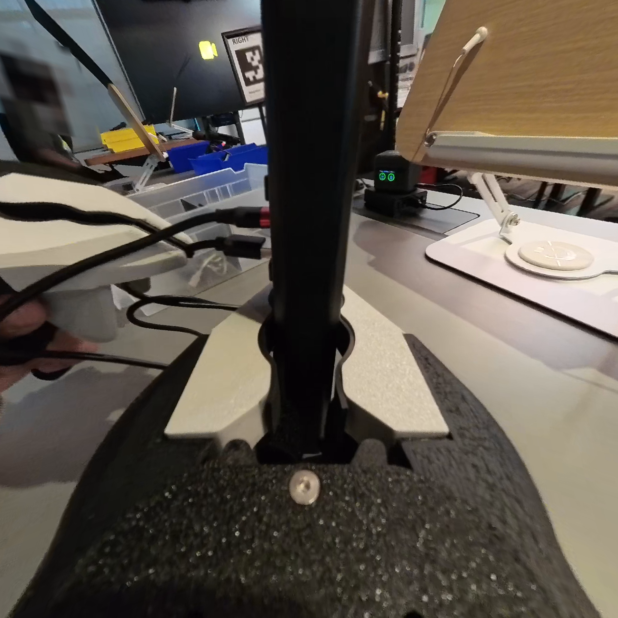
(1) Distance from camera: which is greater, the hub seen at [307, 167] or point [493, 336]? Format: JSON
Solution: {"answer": "point [493, 336]"}
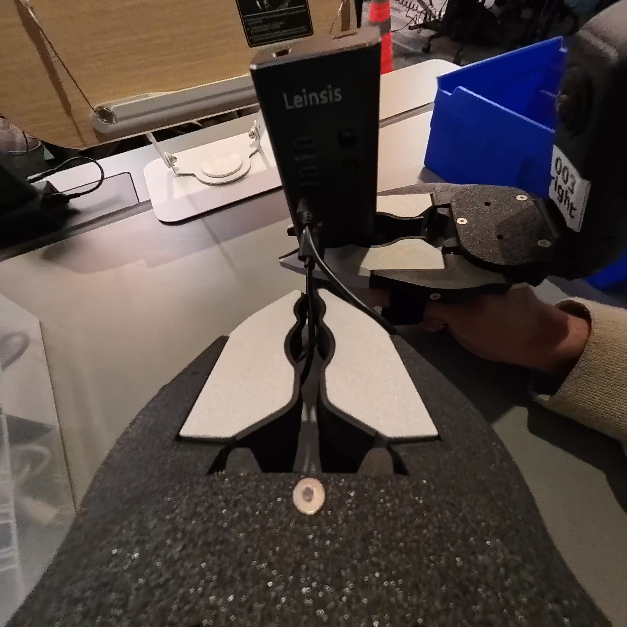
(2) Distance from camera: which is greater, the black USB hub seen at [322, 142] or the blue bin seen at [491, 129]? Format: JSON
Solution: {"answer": "blue bin"}
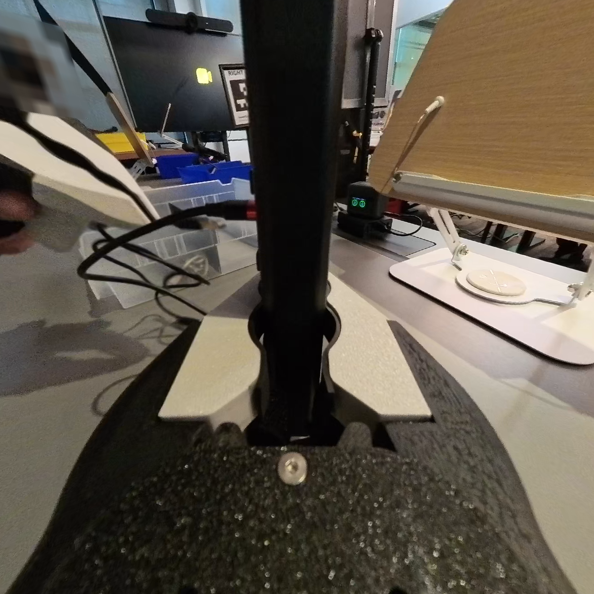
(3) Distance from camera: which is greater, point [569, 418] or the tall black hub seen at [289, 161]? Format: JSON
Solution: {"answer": "point [569, 418]"}
